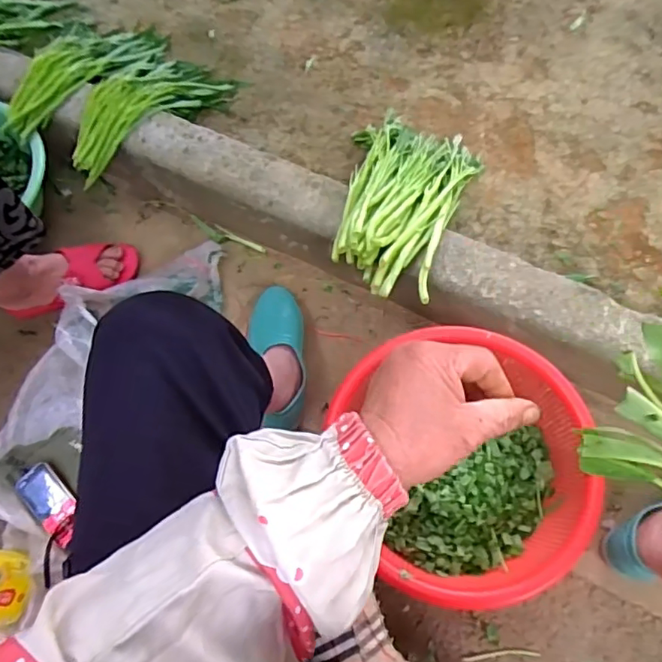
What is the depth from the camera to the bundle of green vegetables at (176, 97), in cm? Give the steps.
Opposite edges: (85, 178), (240, 83)
Real size parallel to the image plane: about 30.8 cm
Size in the image = sqrt((240 - 85)^2 + (178 - 83)^2) = 182 px
Focal length: about 560 px
Distance = focal length * real size / size in the image = 560 * 30.8 / 182 = 94.8 cm
